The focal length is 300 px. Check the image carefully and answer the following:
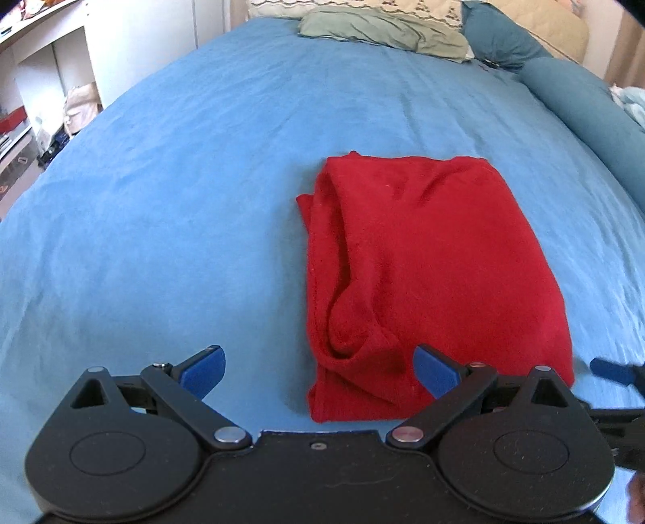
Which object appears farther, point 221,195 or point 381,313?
point 221,195

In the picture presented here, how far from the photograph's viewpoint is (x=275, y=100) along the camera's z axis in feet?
1.256

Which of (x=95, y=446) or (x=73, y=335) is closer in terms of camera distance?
(x=95, y=446)

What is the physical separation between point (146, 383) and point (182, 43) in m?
1.266

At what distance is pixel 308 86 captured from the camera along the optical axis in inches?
16.94

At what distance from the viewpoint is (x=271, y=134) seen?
1.048 ft

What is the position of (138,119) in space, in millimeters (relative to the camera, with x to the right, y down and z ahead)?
(-270, -240, 334)

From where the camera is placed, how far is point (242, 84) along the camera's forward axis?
42.1 cm

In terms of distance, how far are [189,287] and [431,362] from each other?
0.526 ft

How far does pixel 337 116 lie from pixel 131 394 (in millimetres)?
394

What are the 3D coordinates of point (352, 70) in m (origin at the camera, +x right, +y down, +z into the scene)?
(0.068, -0.445, 0.515)

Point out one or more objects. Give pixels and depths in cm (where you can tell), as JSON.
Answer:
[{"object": "green pillow", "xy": [383, 28], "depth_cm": 75.0}, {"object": "blue bedsheet", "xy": [161, 201], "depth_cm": 24.1}, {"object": "dark blue bolster", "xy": [584, 108]}, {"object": "red garment", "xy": [423, 258]}]

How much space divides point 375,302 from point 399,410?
6.4 centimetres

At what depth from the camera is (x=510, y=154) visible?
14.25 inches

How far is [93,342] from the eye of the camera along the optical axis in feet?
0.526

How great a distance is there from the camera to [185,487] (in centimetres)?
4.3

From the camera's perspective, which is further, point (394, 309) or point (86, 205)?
point (86, 205)

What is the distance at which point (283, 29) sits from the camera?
0.795 m
